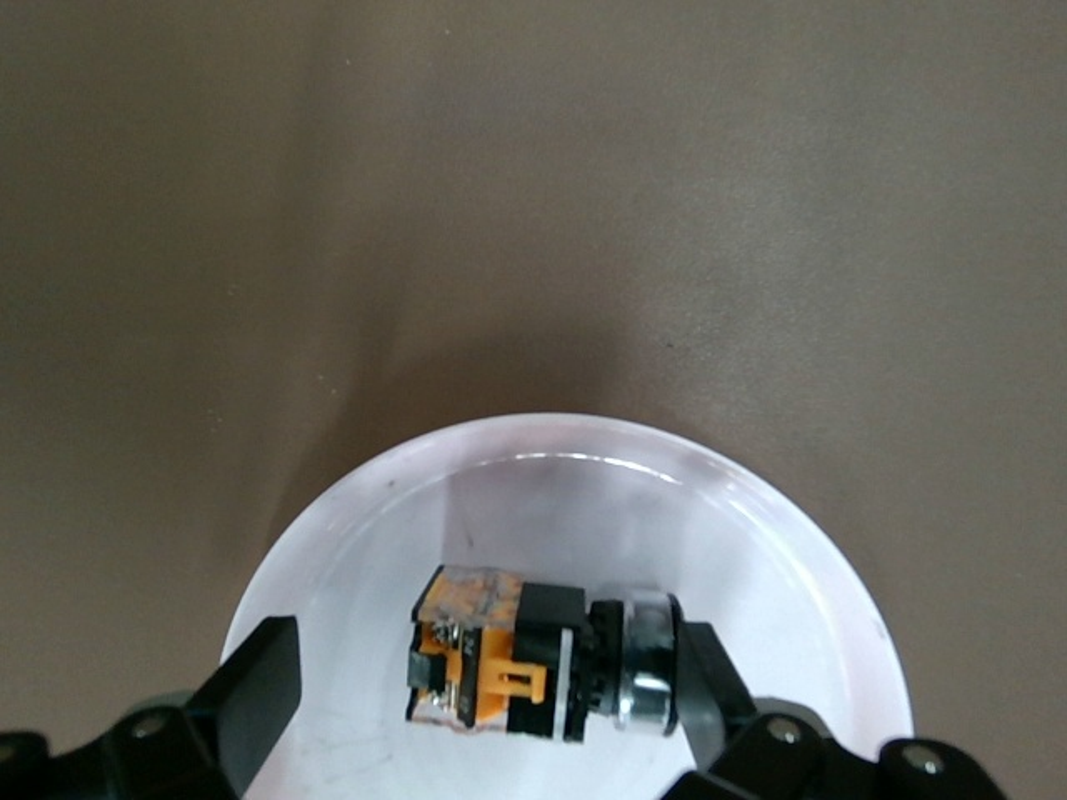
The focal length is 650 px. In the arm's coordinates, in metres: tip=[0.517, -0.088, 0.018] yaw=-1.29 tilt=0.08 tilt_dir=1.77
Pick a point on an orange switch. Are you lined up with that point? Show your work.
Orange switch: at (499, 652)
Where the gripper would land: (495, 637)
Error right in the picture: about 0.003 m
Error up in the picture: about 0.003 m
Picture right, in the arm's axes = (cos(yaw), sin(yaw)) = (cos(-1.29), sin(-1.29)) = (0.277, -0.961)
Picture up, in the arm's axes = (-sin(yaw), cos(yaw)) = (0.961, 0.277)
Move = error right * picture right + error up * picture up = 0.003 * (0.277, -0.961) + 0.003 * (0.961, 0.277) = (0.004, -0.002) m
Target = tip + move = (0.517, -0.088) + (0.004, -0.002) = (0.521, -0.090) m
Distance to move = sqrt(0.004^2 + (-0.002)^2) = 0.004 m
Lined up (within 0.02 m)? 0.004 < 0.02, so yes
